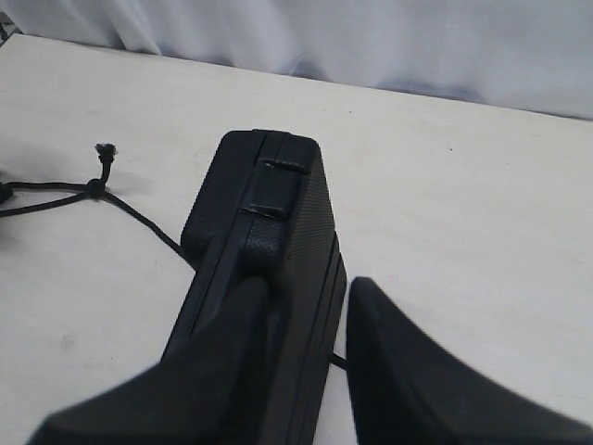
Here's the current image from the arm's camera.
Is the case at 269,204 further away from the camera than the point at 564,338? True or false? false
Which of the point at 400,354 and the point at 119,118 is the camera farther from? the point at 119,118
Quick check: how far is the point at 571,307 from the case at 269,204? 12.1 in
